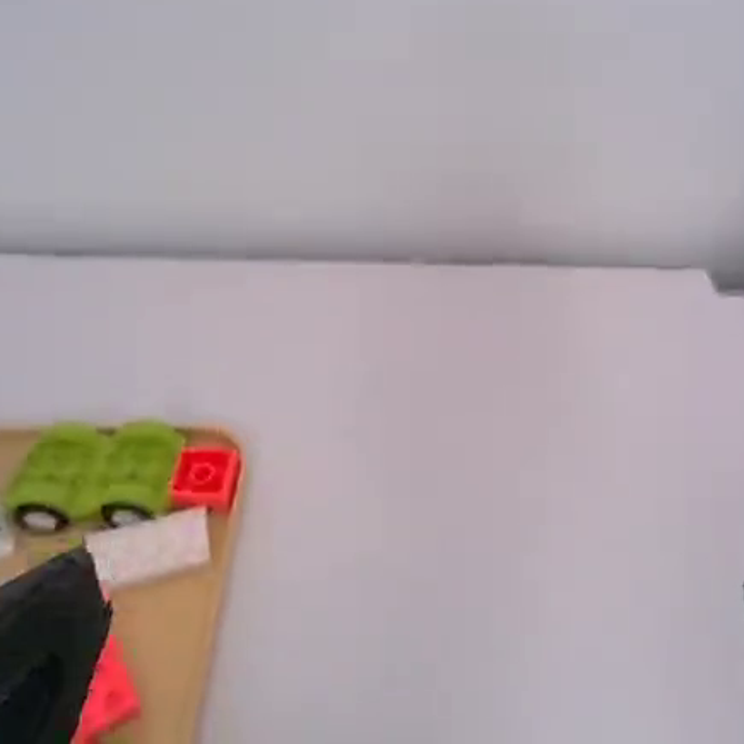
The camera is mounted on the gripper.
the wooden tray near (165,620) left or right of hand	left
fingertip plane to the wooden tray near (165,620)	0.18 m
